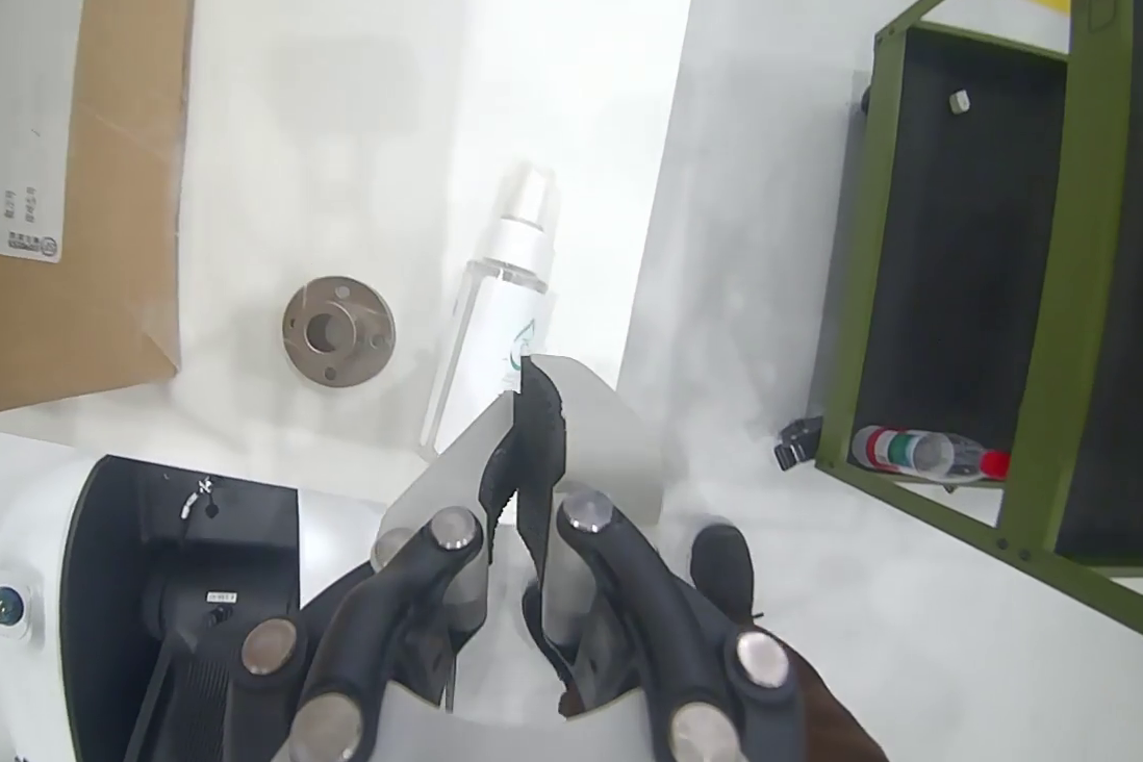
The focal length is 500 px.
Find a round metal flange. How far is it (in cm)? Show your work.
Location: (339, 335)
Endpoints: (282, 331), (395, 331)
Size in the image = 395 - 282 = 113 px
True size ~ 5.4 cm
Distance from the camera = focal length * true size / size in the image = 500 * 5.4 / 113 = 23.9 cm
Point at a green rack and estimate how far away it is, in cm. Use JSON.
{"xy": [1029, 202], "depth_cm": 70.8}
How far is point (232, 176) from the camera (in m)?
0.25
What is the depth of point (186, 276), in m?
0.26
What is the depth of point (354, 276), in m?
0.26
